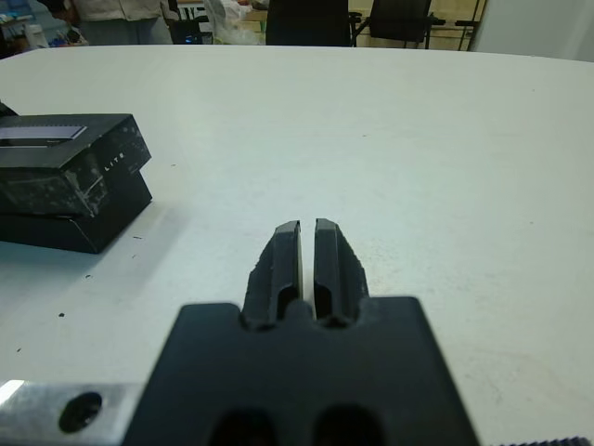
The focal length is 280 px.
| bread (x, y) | No bread in view |
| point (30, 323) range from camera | 105 millimetres |
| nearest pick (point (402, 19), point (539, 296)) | Point (539, 296) |
